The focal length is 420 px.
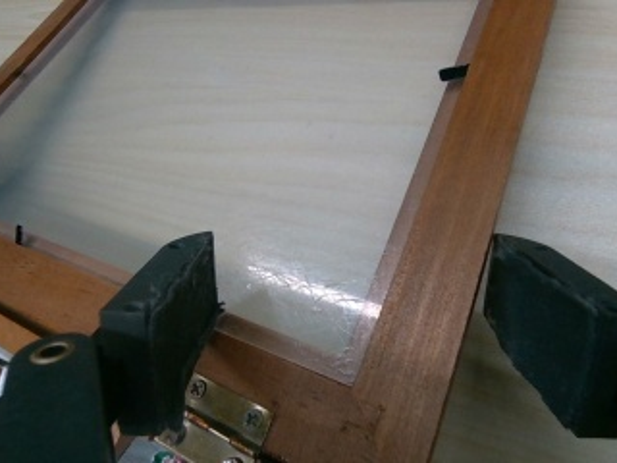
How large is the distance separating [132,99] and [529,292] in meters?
0.213

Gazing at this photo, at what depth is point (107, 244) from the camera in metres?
0.191

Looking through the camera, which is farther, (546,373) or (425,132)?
(425,132)

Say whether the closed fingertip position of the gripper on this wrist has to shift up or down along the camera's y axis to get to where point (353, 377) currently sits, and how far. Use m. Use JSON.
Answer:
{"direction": "down", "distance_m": 0.024}

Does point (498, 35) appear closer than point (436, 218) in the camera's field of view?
No

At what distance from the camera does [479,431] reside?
0.113 meters

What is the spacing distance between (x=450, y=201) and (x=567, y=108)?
0.230 ft

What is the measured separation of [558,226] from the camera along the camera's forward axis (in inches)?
4.85

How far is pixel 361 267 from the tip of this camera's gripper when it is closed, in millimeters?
31

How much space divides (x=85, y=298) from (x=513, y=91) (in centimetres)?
12.5

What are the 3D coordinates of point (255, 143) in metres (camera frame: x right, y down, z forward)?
(-0.022, -0.037, 0.178)

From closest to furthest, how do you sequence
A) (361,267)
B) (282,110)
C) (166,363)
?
(166,363)
(361,267)
(282,110)

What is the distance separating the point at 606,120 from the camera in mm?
128

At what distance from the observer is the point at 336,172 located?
0.158 metres

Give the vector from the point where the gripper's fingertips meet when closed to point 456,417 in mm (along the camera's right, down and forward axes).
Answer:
(31, 46, 4)

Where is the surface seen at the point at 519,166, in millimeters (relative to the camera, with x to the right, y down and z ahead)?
(68, -21, 134)

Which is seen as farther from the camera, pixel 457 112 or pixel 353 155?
pixel 353 155

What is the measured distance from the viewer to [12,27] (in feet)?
1.001

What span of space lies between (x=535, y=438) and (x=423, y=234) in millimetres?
64

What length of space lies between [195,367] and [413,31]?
0.151 meters

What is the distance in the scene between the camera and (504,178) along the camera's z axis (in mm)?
97

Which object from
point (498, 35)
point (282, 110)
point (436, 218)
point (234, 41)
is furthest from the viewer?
point (234, 41)

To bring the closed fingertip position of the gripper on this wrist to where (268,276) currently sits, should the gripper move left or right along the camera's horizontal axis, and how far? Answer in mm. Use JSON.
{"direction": "left", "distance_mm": 25}

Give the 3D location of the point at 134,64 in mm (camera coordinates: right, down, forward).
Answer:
(-96, -92, 232)

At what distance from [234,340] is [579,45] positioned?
147 mm

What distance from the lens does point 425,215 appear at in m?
0.099

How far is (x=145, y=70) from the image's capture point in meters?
0.226
